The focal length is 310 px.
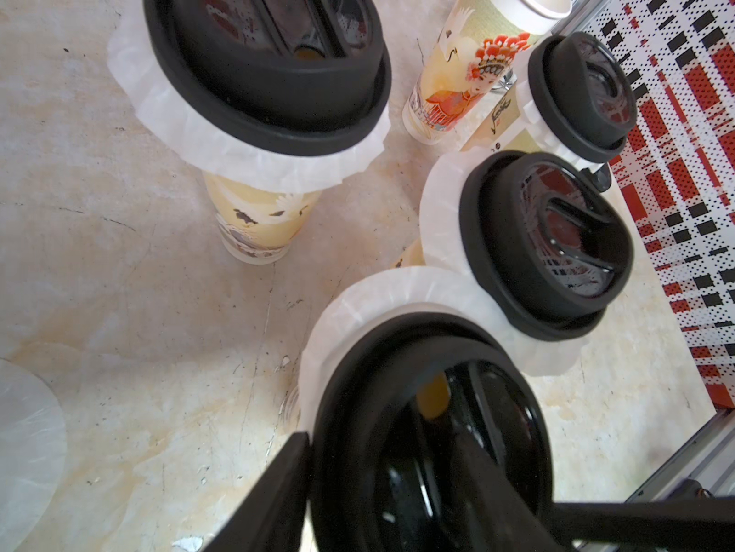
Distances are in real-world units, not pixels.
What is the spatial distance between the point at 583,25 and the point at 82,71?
836 millimetres

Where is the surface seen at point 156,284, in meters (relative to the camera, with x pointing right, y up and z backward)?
(-0.156, -0.006, -0.236)

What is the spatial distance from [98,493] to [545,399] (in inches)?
15.53

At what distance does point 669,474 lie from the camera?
1.268 ft

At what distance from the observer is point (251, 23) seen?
9.9 cm

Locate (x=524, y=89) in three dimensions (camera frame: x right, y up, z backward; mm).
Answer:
(104, 116, -201)

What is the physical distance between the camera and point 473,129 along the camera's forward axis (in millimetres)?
429

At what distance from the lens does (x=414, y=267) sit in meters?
0.109

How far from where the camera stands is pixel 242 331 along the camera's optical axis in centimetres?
24.9

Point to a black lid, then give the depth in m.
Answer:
[429,430], 0.087 m

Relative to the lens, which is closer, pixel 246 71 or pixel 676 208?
pixel 246 71

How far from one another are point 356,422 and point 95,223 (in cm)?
25.5

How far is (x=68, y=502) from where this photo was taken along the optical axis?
190mm

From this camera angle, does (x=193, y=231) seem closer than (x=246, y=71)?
No

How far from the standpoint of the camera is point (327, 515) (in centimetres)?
7.9

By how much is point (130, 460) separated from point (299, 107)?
0.759 ft

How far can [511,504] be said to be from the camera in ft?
0.209

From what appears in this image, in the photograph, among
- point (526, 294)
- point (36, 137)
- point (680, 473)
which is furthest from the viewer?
point (680, 473)
